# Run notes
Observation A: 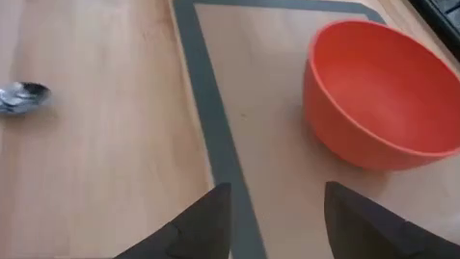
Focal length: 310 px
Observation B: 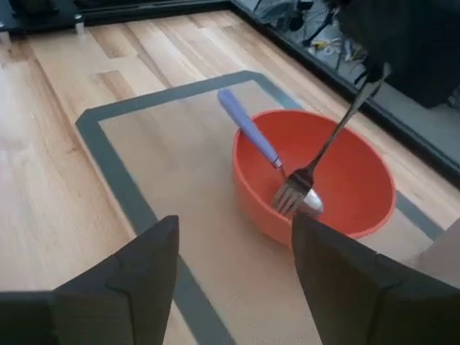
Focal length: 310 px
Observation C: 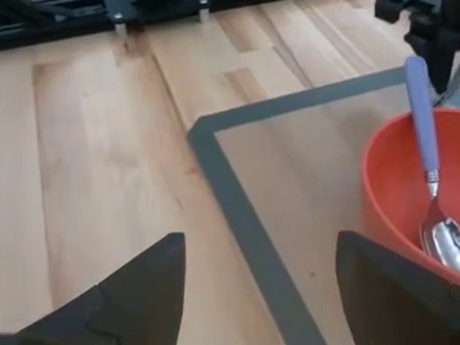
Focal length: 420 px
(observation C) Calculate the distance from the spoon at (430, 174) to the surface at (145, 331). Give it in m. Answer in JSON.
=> {"answer_m": 0.279}
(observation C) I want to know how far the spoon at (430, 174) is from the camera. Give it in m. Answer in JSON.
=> {"answer_m": 0.298}
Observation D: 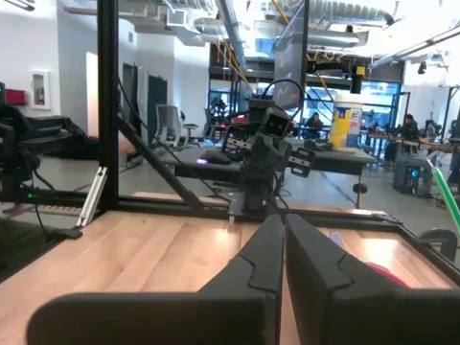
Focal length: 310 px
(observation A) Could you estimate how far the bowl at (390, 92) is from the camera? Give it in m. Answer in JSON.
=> {"answer_m": 0.310}
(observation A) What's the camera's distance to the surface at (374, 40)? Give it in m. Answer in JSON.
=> {"answer_m": 0.296}
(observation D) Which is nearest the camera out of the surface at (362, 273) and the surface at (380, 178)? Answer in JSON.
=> {"answer": "surface at (362, 273)"}
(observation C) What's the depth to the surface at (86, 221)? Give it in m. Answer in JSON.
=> {"answer_m": 0.334}
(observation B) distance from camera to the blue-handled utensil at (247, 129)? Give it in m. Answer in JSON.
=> {"answer_m": 0.302}
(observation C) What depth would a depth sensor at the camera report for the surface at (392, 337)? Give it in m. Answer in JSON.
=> {"answer_m": 0.078}
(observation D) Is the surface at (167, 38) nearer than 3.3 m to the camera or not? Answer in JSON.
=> {"answer": false}
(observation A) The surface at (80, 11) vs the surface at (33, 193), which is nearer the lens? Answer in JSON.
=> {"answer": "surface at (33, 193)"}
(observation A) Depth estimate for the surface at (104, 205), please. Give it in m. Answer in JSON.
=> {"answer_m": 0.220}
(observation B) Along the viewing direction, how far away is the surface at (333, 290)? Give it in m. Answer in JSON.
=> {"answer_m": 0.080}
